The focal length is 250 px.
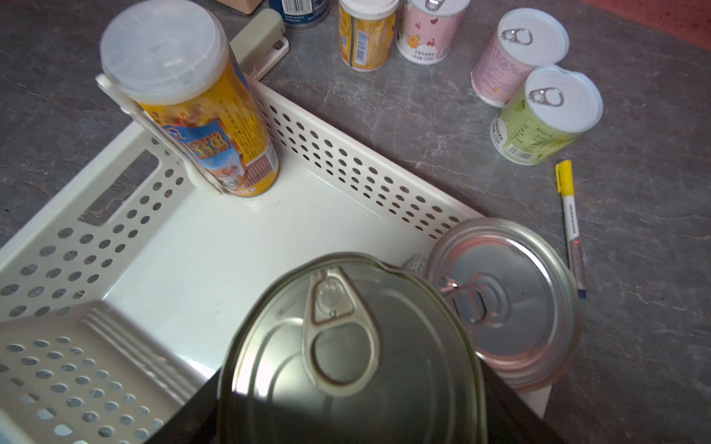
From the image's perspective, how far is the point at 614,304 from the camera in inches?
9.74

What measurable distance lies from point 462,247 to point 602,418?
0.23 m

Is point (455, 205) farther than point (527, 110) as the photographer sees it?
No

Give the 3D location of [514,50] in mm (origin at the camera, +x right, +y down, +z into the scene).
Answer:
(174, -165, 264)

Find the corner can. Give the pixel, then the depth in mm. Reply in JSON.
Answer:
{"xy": [504, 296], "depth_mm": 140}

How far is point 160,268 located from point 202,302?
52mm

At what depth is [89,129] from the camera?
286 millimetres

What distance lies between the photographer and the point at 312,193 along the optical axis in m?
0.27

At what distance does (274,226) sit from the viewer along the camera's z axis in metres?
0.26

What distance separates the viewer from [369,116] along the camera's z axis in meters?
0.30

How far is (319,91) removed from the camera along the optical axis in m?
0.31

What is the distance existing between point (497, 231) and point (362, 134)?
19.4cm

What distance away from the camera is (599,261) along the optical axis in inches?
10.24

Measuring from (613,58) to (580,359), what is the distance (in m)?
0.38

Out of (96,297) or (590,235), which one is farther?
(590,235)

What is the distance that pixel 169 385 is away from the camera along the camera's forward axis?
21.4 cm

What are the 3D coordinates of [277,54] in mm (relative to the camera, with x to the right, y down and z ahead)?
(-93, -194, 317)

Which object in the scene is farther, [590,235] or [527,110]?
[590,235]
